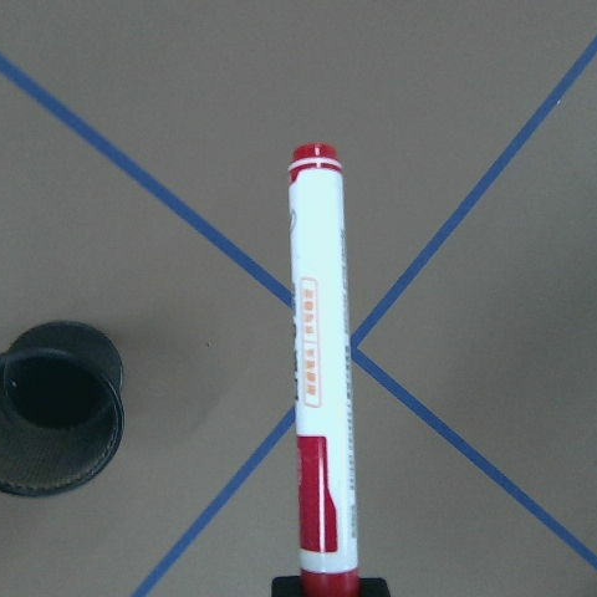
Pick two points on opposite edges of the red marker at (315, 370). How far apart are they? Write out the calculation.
Actual size ≈ 1.4 cm
Edge pixels: (296, 371), (351, 369)
Size in the image = sqrt((351 - 296)^2 + (371 - 369)^2) = 55 px
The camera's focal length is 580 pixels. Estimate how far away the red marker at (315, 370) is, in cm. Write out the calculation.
Depth = focal length * actual size / size in the image = 580 * 1.4 / 55 = 14.8 cm
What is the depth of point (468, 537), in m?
0.498
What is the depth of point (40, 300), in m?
0.405
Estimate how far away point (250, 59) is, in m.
0.418
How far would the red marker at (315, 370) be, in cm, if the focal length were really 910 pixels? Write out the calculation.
Depth = focal length * actual size / size in the image = 910 * 1.4 / 55 = 23.2 cm
